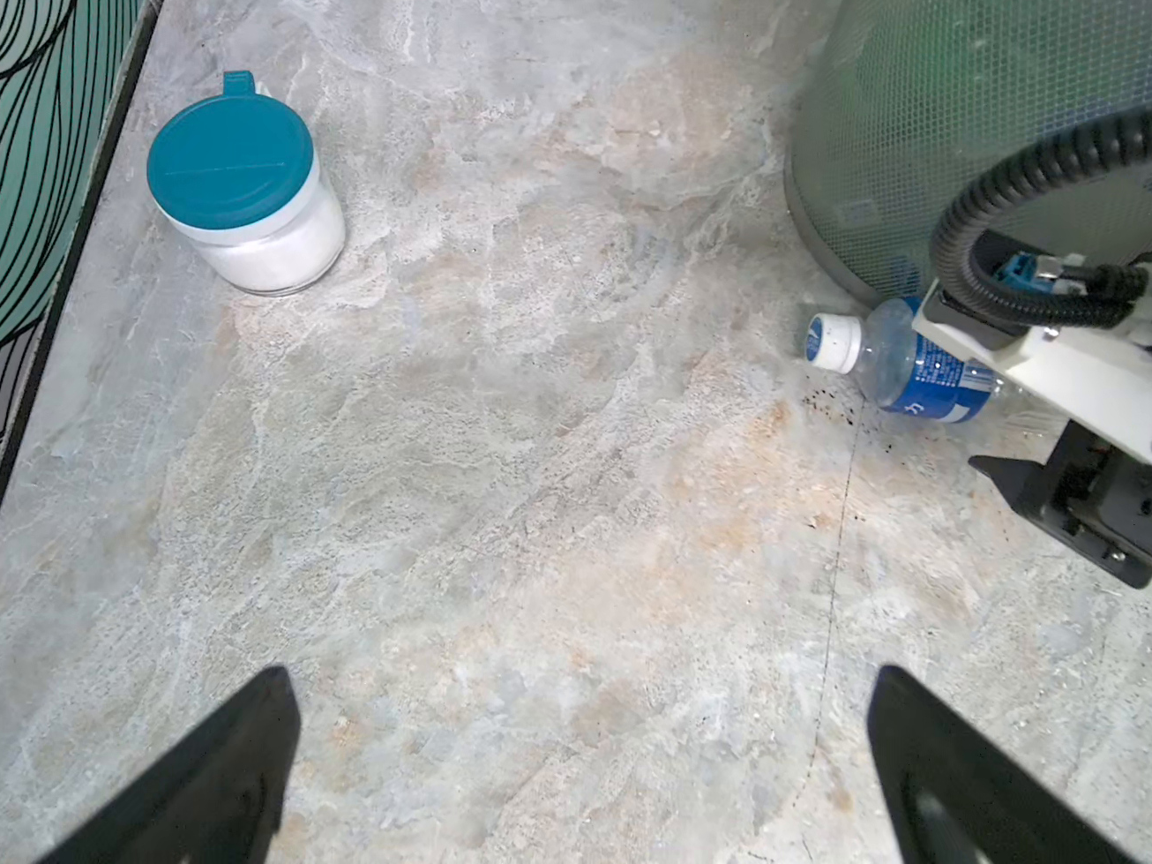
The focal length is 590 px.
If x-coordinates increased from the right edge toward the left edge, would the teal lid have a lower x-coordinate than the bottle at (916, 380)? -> no
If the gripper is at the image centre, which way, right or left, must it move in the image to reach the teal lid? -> left
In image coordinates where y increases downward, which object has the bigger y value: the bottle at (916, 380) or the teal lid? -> the bottle
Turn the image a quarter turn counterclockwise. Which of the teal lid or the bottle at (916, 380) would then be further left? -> the teal lid
